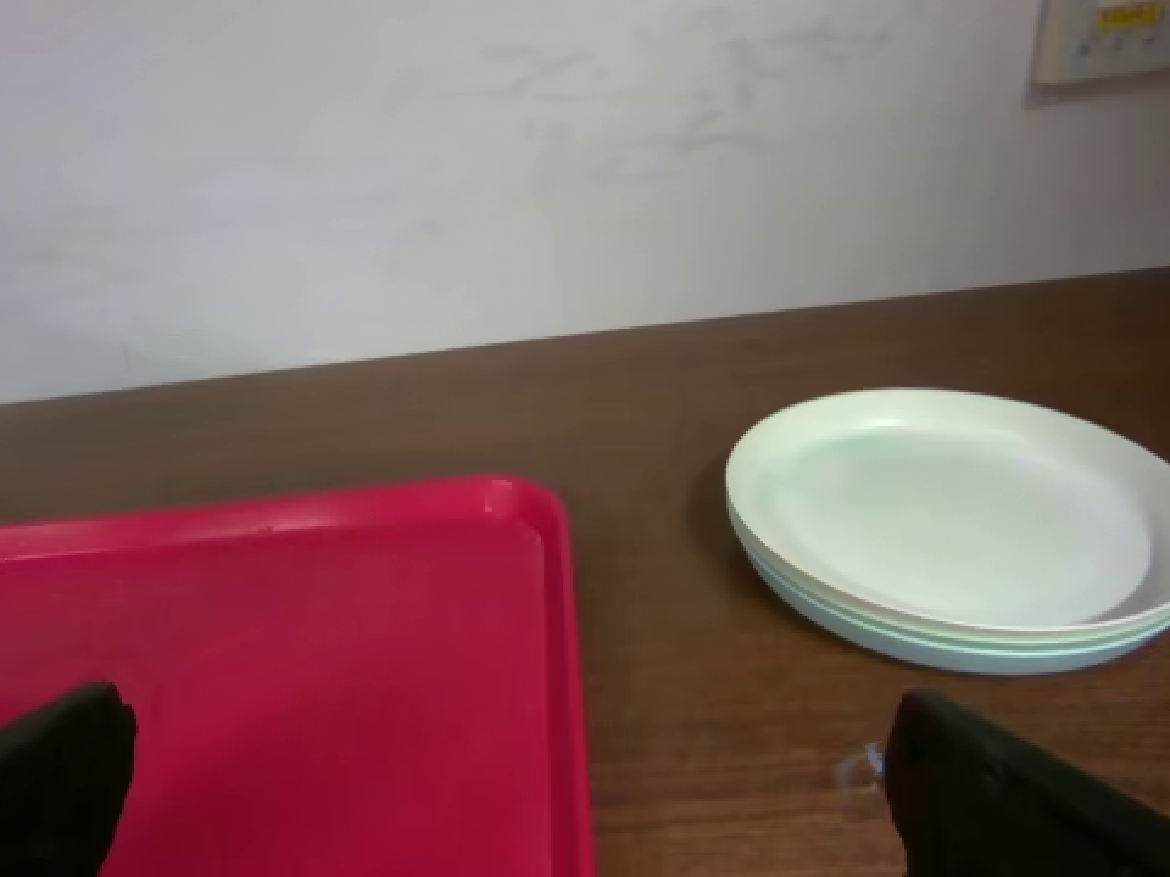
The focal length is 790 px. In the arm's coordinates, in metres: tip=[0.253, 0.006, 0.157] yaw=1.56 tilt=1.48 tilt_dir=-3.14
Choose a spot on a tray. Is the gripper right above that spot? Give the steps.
Tray: pixel (220, 683)
Going straight down, the gripper lands: below the image
Gap right in the image: about -0.149 m
Gap up in the image: about 0.176 m
Image right, in the arm's axes = (cos(yaw), sin(yaw)) = (cos(1.56), sin(1.56)) = (0.011, 1.000)
Image up, in the arm's axes = (-sin(yaw), cos(yaw)) = (-1.000, 0.011)
Move = gap right * image right + gap up * image up = -0.149 * (0.011, 1.000) + 0.176 * (-1.000, 0.011) = (-0.178, -0.147) m
New position = tip + move = (0.253, 0.006) + (-0.178, -0.147) = (0.075, -0.141) m
Length of the move = sqrt((-0.178)^2 + (-0.147)^2) = 0.231 m
Lined up (within 0.02 m)? 0.231 >= 0.02, so no
